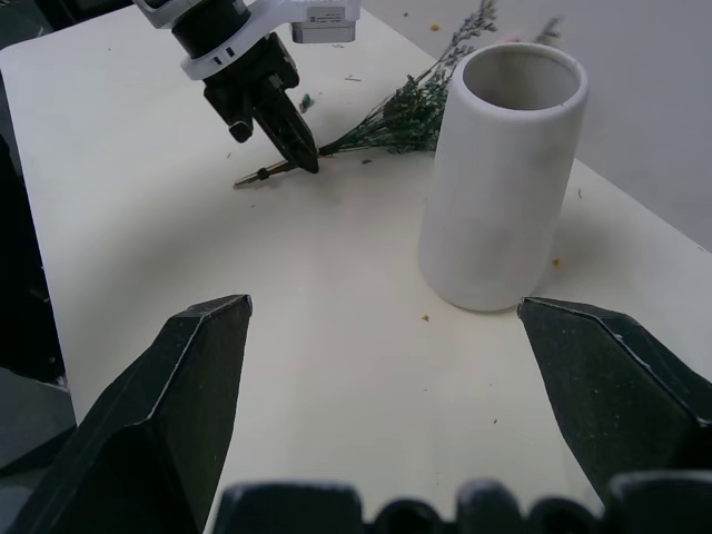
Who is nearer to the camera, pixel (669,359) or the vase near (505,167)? Of pixel (669,359) and the vase near (505,167), the shallower in depth is pixel (669,359).
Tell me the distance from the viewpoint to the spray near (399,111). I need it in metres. The spray near (399,111) has a depth from the camera of 0.370 metres.
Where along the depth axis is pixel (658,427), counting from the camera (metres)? Relative to the camera, pixel (658,427) sits at a depth of 0.062 metres.
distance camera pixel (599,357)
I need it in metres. Pixel (599,357) is at a depth of 0.074 metres.
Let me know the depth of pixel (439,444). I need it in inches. In this image, the depth of pixel (439,444) is roughly 9.3 inches.
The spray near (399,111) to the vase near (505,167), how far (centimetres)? The distance from the spray near (399,111) to the vase near (505,167) is 18.1 centimetres.
